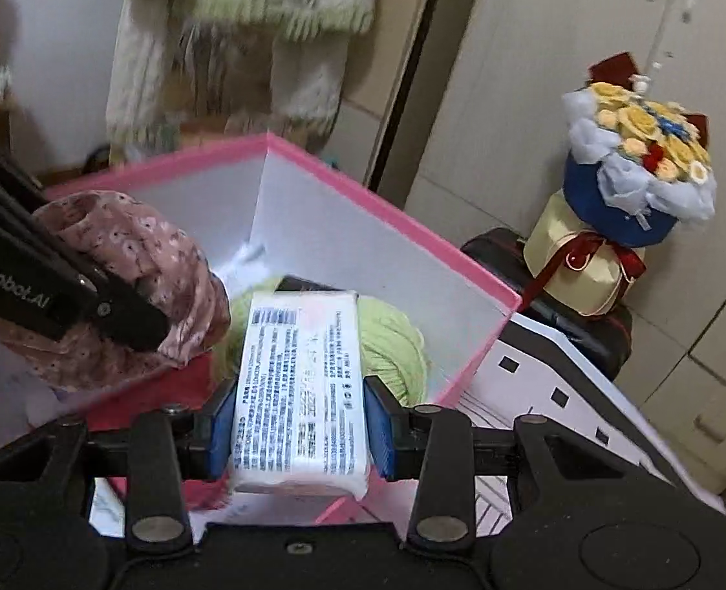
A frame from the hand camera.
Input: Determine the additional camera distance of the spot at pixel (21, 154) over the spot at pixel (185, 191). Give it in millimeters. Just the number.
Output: 883
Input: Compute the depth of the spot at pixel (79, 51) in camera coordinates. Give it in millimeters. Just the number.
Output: 1125
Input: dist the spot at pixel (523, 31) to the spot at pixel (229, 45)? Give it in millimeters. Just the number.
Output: 871
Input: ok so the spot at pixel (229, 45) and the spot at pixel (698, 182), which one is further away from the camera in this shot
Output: spot at pixel (229, 45)
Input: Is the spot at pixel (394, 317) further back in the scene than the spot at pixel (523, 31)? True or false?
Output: False.
